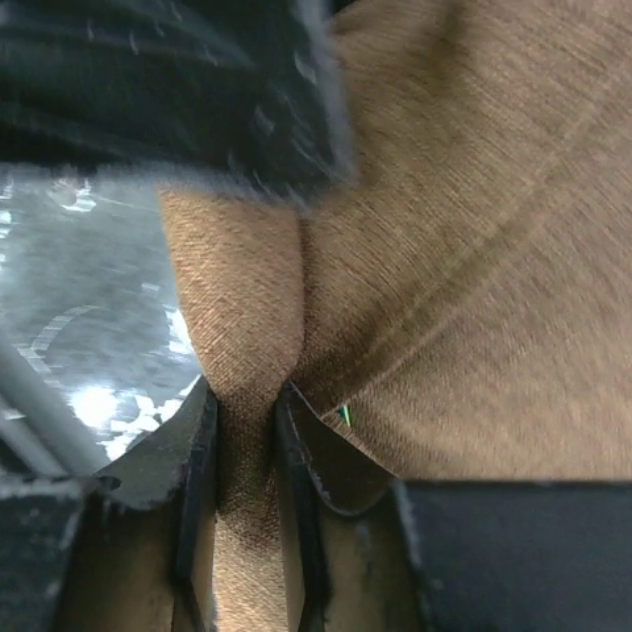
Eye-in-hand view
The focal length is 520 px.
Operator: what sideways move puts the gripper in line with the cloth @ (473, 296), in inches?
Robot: right 2.2
